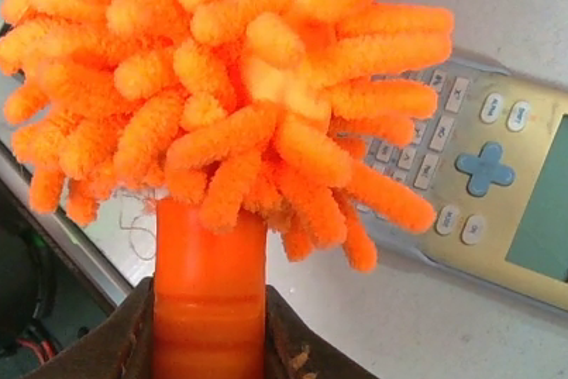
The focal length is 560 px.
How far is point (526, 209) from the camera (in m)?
0.209
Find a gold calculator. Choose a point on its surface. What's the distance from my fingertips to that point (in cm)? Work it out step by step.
Where the fingertips would meet: at (211, 293), depth ≈ 14.9 cm
Gold calculator: at (529, 195), depth ≈ 20.8 cm
Ahead = object depth − fingertip depth = 20.8 − 14.9 = 5.9 cm
Right of the fingertips ≈ 11.9 cm
Down from the fingertips ≈ -3.0 cm
Total distance = √(ahead² + right² + down²) = √(5.9² + 11.9² + (-3.0)²) = 13.6 cm
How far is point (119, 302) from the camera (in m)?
0.264
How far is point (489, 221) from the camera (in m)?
0.211
